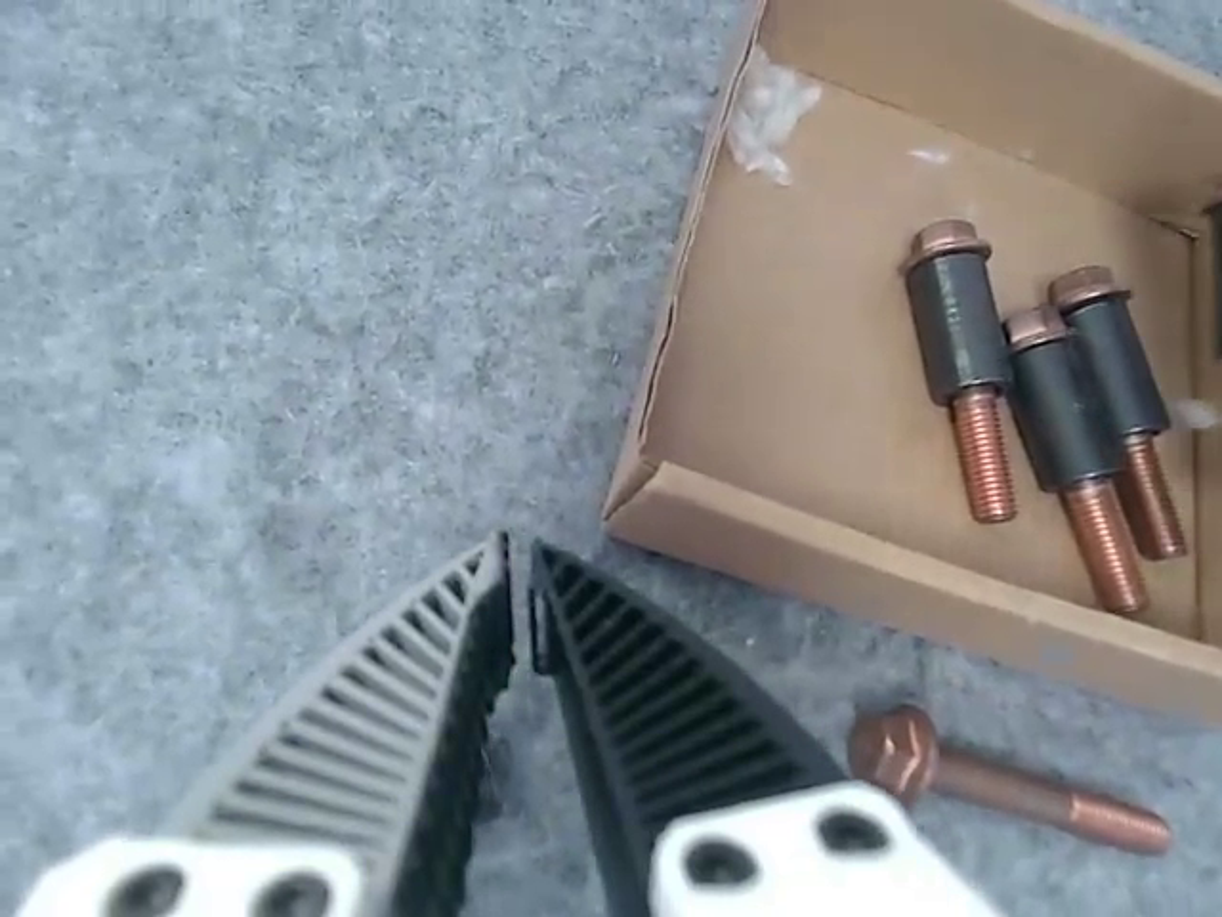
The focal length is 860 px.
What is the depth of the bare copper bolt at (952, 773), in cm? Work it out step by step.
Physical size ~ 7.4 cm
Endpoints: (850, 728), (1128, 851)
Size in the image = sqrt((1128 - 850)**2 + (851 - 728)**2) = 304 px
Depth = focal length * physical size / size in the image = 860 * 7.4 / 304 = 20.9 cm
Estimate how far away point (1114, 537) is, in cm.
22.3
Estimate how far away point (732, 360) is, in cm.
22.9
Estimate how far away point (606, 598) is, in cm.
11.2
